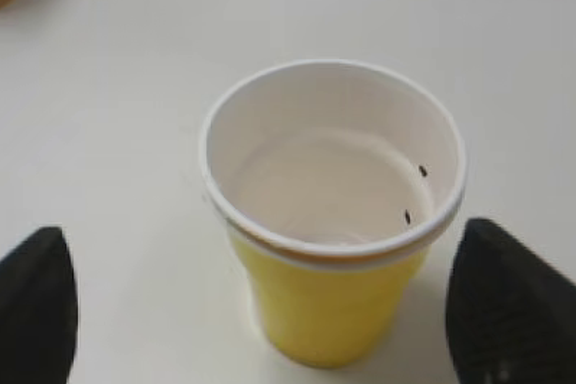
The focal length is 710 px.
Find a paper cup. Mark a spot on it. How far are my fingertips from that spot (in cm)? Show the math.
Where the fingertips would meet: pixel (266, 285), depth ≈ 12.1 cm
Paper cup: pixel (332, 162), depth ≈ 22.8 cm
Ahead = object depth - fingertip depth = 22.8 - 12.1 = 10.7 cm
Right of the fingertips ≈ 2.0 cm
Down from the fingertips ≈ -1.7 cm
Straight-line distance = sqrt(ahead^2 + right^2 + down^2) = sqrt(10.7^2 + 2.0^2 + (-1.7)^2) = 11.0 cm
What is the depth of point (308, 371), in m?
0.233
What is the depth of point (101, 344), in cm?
24.1
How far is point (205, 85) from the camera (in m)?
0.326
